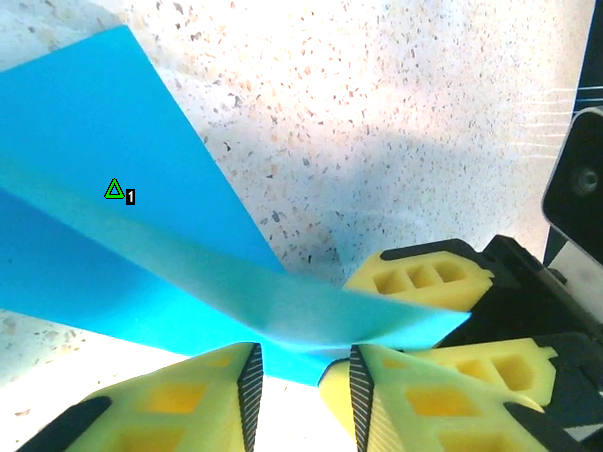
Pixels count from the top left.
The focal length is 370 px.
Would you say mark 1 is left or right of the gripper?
Left

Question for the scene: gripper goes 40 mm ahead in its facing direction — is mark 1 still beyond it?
No

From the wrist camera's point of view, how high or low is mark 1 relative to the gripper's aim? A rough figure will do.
Up by 38 mm

